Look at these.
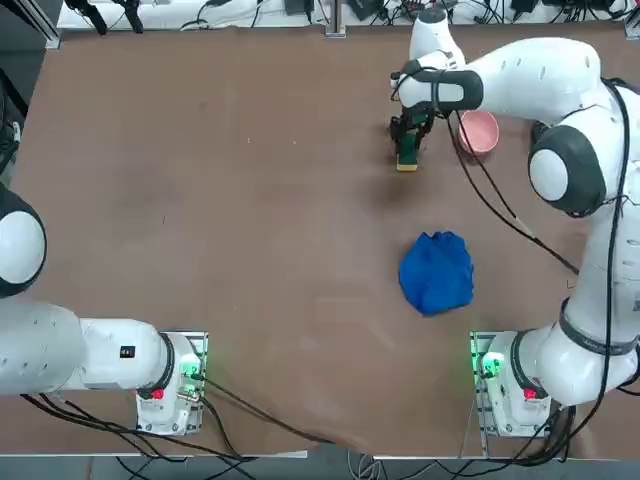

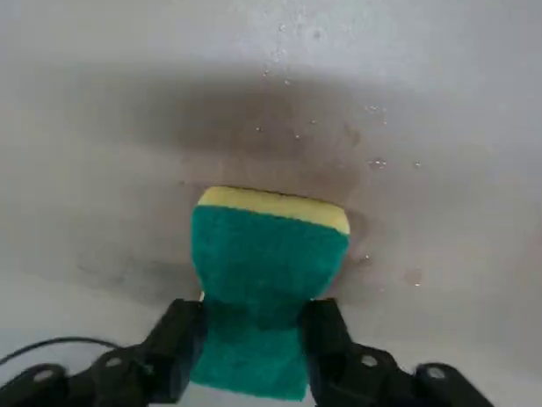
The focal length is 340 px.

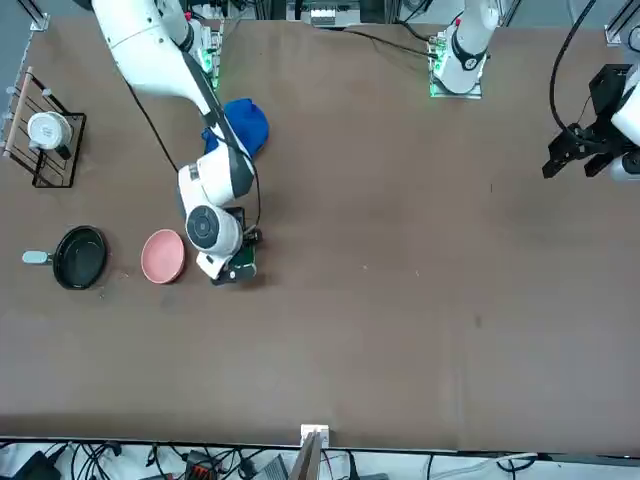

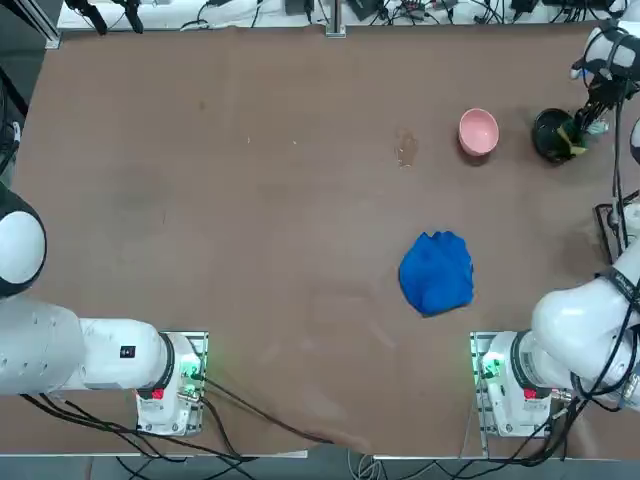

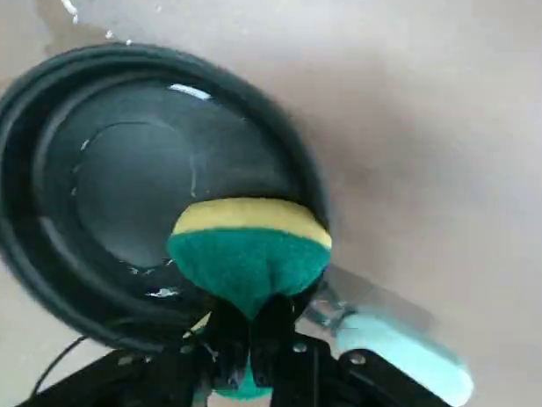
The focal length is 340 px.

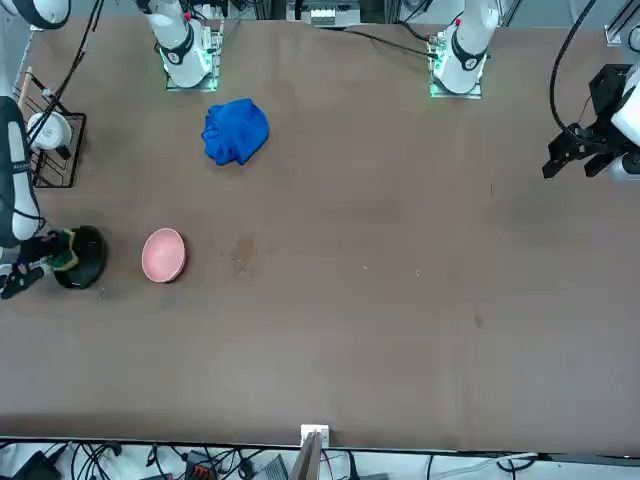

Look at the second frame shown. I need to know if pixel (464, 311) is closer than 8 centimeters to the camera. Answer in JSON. {"estimate": false}
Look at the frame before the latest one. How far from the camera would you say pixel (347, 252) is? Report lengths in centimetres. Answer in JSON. {"estimate_cm": 18.1}
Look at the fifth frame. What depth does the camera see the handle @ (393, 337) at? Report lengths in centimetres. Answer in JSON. {"estimate_cm": 15.2}
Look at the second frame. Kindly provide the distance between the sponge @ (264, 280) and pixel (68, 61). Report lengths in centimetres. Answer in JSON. {"estimate_cm": 12.8}
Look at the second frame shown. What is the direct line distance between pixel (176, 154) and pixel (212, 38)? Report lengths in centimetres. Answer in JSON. {"estimate_cm": 5.4}
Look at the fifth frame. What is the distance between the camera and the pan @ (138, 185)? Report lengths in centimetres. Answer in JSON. {"estimate_cm": 17.6}
